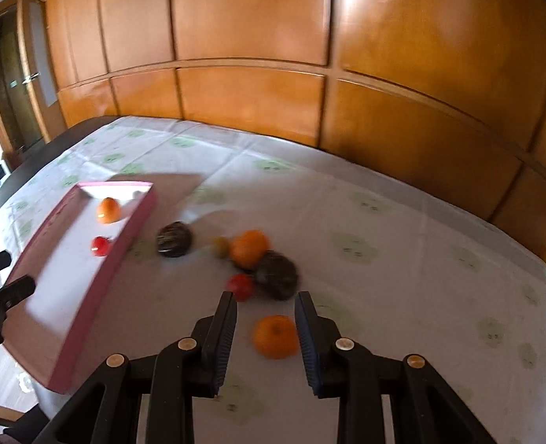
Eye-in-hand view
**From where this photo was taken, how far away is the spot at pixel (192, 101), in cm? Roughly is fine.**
Roughly 53 centimeters from the viewpoint.

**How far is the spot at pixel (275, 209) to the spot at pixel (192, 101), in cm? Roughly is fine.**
Straight line: 41 centimeters.

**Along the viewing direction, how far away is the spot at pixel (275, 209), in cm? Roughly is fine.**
The depth is 32 centimeters.

